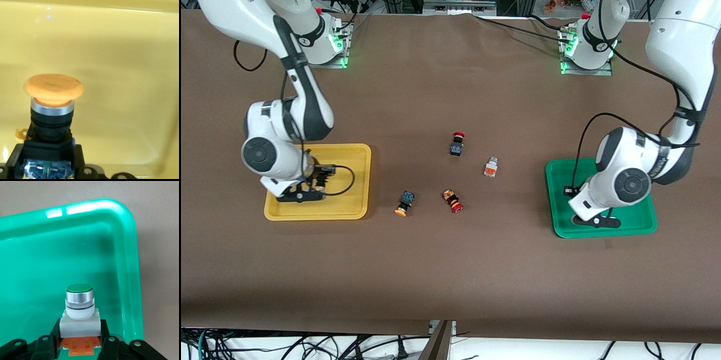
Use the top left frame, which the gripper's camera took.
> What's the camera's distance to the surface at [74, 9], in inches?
Approx. 7.6 inches
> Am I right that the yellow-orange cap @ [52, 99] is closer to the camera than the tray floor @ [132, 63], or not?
Yes
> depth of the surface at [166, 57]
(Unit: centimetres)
Approx. 23.0 centimetres
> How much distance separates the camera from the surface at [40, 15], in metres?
Approx. 0.188 metres
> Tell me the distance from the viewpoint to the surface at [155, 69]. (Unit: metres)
Approx. 0.233 metres
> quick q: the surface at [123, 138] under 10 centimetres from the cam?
No
